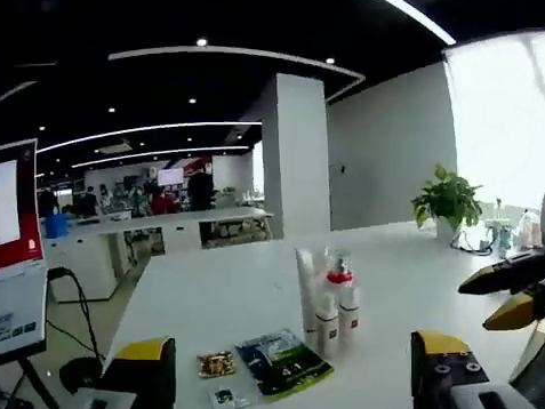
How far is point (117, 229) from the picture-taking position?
2197mm

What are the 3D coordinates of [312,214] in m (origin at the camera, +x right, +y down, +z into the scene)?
(0.512, 0.123, 3.074)

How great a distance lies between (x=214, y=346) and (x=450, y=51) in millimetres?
3230

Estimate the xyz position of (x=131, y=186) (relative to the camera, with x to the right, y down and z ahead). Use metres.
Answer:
(-3.278, -0.483, 4.951)

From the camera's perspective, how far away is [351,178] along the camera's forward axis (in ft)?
11.63

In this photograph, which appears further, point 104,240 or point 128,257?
point 128,257

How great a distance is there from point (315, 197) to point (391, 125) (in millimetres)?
1409

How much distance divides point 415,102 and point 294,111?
152.6 centimetres

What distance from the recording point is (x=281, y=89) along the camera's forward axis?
2798 mm

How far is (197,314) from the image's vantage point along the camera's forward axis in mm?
509

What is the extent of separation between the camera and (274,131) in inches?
115.82

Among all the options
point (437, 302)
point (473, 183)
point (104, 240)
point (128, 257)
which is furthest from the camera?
point (128, 257)

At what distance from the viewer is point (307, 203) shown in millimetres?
3043

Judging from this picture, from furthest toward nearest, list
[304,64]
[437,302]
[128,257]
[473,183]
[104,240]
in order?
1. [128,257]
2. [304,64]
3. [104,240]
4. [473,183]
5. [437,302]

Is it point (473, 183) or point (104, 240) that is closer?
point (473, 183)

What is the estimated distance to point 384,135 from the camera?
2.89 metres

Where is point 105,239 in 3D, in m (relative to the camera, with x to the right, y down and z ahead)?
(-1.937, 0.343, 2.287)

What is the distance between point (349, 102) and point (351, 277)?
12.134 ft

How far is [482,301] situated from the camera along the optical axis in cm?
38.8

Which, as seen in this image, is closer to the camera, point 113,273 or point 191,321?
point 191,321

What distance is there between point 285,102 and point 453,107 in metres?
1.99

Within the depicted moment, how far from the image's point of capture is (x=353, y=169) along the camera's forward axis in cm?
348.5

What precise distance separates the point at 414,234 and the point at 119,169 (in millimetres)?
6100
